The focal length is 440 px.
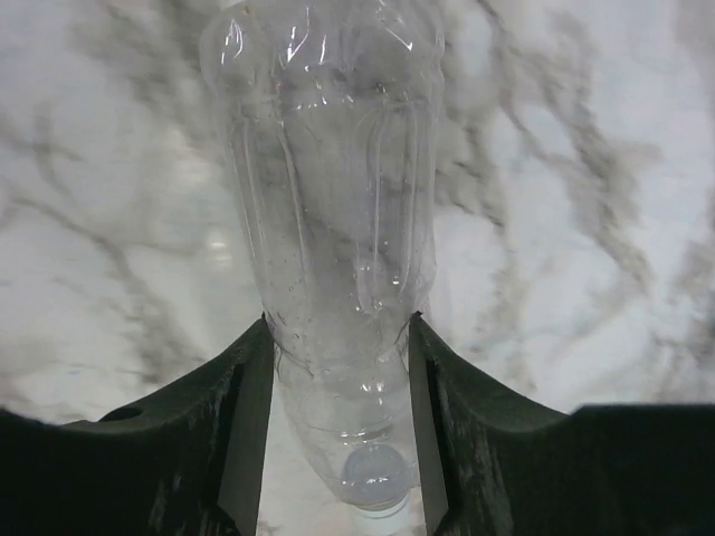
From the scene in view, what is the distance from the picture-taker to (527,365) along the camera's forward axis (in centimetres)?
22.2

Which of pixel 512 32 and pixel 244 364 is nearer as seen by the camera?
pixel 244 364

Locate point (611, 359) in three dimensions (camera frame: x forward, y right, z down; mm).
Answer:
(226, 130, 46)

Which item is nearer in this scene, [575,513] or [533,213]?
[575,513]

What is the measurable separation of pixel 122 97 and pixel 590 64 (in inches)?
6.44

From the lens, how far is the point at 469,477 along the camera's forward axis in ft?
0.210

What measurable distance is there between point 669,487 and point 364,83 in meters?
0.146

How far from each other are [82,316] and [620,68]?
0.768 feet

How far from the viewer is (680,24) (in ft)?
0.497

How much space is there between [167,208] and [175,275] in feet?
0.096

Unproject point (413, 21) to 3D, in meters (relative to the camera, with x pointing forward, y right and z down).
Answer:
(0.144, 0.018, -0.082)

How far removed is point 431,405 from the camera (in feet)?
0.312

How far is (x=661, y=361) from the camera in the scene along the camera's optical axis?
0.754ft

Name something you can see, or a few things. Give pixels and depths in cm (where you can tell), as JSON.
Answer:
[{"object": "clear bottle", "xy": [324, 168]}, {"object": "cap", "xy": [374, 480], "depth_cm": 24.6}, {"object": "marble desk", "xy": [581, 168], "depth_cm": 17.4}]

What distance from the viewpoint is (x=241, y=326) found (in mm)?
195

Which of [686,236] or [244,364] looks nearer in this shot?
[244,364]

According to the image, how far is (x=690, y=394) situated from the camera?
24.5 centimetres

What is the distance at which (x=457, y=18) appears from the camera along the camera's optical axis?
145 mm
